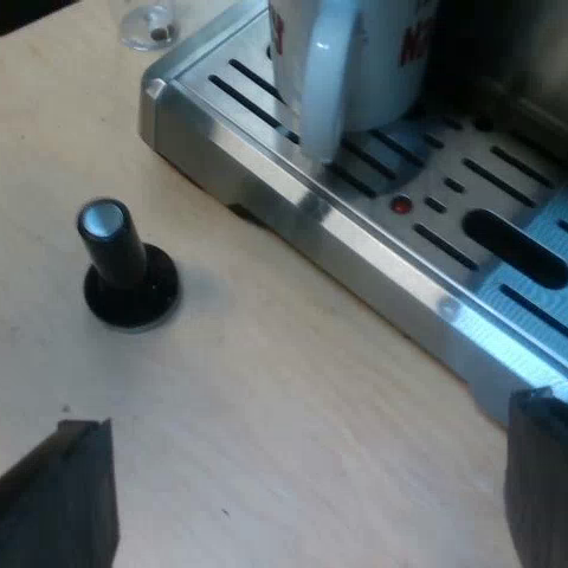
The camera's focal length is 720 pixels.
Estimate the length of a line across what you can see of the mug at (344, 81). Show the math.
True size ≈ 7.4 cm
Edge pixels: (275, 81), (421, 81)
Apparent size = 421 - 275 = 146 px
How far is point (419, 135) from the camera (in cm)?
37.3
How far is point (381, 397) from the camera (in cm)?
36.4
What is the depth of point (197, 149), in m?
0.385
